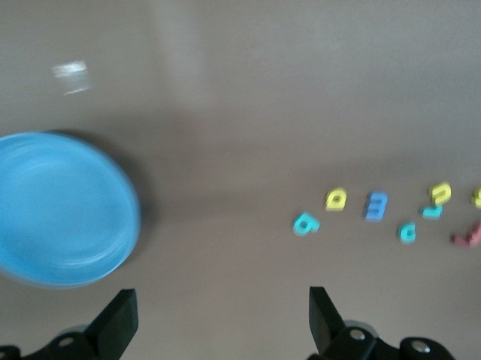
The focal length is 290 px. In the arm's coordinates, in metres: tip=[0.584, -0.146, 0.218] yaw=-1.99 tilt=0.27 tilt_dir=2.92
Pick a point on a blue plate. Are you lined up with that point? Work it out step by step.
Blue plate: at (63, 211)
Going straight down, the gripper lands at: (224, 174)
Offset right in the image ≈ -0.204 m
Offset up in the image ≈ -0.038 m
Image right, in the arm's axes = (cos(yaw), sin(yaw)) = (cos(-1.99), sin(-1.99)) = (-0.407, -0.913)
Image up, in the arm's axes = (-sin(yaw), cos(yaw)) = (0.913, -0.407)
Move = offset right × image right + offset up × image up = -0.204 × (-0.407, -0.913) + (-0.038) × (0.913, -0.407) = (0.048, 0.202) m
Target = tip + move = (0.584, -0.146) + (0.048, 0.202) = (0.632, 0.056) m
Distance to move = √(0.048² + 0.202²) = 0.208 m
Lined up (within 0.02 m)? 0.208 ≥ 0.02, so no
